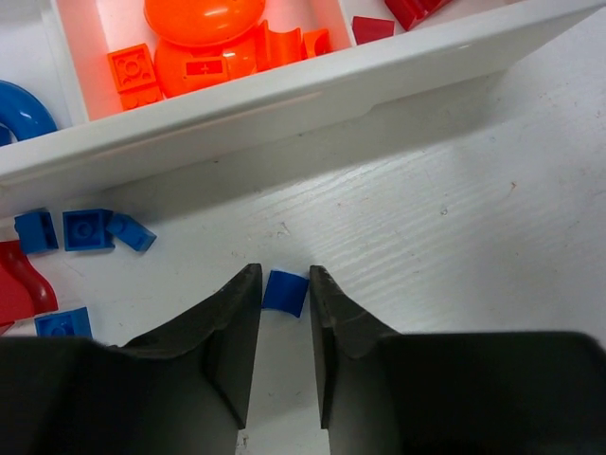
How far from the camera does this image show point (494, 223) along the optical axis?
15.7cm

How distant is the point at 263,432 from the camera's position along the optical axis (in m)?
0.152

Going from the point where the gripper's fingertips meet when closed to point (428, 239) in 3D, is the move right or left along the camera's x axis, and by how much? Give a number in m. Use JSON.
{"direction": "right", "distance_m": 0.058}

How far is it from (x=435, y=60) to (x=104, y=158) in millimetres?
101

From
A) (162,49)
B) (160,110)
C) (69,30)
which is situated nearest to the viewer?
(160,110)

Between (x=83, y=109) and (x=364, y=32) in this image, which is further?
(x=364, y=32)

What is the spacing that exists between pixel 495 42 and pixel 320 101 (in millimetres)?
53

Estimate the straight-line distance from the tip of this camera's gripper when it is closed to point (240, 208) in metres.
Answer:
0.034

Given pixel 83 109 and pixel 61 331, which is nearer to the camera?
pixel 83 109

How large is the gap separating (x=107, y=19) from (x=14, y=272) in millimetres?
107

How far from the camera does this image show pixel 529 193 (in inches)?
6.23

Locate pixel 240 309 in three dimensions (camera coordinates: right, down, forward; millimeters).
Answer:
(-18, 20, 99)

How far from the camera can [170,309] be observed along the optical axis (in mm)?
152

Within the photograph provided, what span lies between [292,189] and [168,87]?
0.205 ft

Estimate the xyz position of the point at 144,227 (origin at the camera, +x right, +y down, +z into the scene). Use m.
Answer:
(-0.067, -0.002, 0.153)

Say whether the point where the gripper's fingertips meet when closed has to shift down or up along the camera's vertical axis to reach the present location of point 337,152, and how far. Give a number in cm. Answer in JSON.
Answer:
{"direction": "up", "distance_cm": 5.0}

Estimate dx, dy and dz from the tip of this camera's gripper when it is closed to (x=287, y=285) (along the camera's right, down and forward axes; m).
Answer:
(-0.001, 0.005, 0.001)

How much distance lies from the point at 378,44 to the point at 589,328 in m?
0.151

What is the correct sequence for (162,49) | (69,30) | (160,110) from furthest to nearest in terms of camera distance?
(162,49), (69,30), (160,110)

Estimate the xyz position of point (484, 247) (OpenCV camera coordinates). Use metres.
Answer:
(0.076, 0.006, 0.157)

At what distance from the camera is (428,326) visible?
15.5 centimetres

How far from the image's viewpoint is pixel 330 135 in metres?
0.157

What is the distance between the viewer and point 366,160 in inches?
6.16

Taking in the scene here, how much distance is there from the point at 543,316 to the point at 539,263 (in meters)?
0.022

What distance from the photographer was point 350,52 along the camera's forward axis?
0.306ft

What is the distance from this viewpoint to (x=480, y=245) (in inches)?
6.18

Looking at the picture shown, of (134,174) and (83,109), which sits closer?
(83,109)
